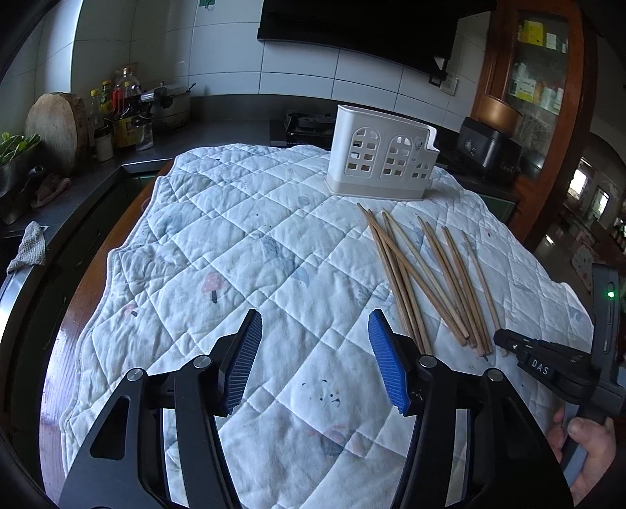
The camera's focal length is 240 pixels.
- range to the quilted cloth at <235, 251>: 25.9 cm.
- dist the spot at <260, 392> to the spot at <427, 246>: 28.5 cm.
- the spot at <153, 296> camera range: 19.4 cm.
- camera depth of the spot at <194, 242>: 26.1 cm.
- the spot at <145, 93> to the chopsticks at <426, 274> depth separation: 28.9 cm.
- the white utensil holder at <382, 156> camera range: 35.7 cm.
